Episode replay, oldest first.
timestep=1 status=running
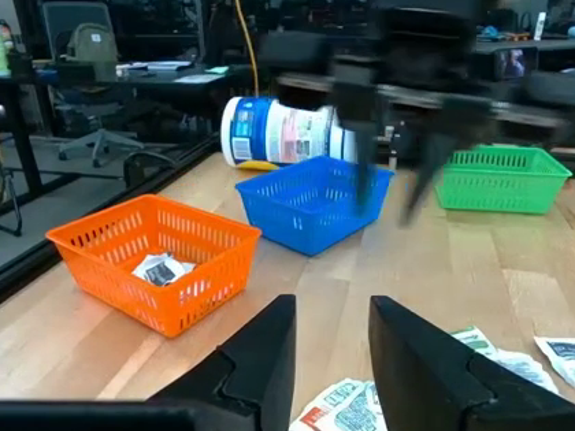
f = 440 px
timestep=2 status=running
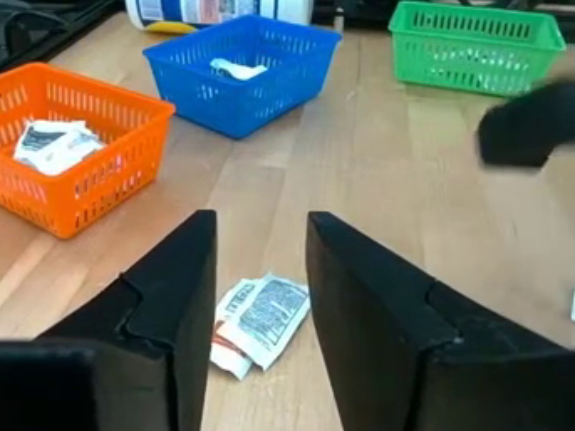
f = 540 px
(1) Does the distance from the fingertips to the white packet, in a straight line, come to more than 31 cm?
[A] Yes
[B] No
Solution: [B] No
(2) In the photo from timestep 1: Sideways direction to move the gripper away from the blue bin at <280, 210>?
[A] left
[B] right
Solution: [B] right
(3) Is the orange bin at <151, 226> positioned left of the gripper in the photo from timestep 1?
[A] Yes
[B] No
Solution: [A] Yes
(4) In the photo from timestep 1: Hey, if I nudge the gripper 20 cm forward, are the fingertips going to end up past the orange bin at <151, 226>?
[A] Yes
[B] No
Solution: [B] No
